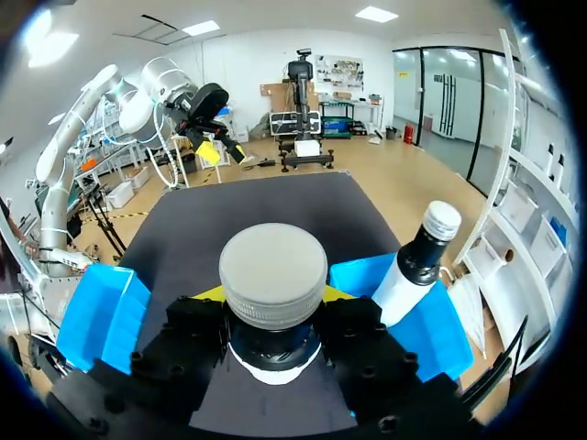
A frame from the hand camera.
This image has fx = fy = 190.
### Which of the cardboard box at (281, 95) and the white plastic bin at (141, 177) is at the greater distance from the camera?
cardboard box

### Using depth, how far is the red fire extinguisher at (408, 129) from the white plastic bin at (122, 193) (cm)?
528.1

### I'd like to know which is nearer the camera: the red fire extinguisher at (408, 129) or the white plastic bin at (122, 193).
white plastic bin

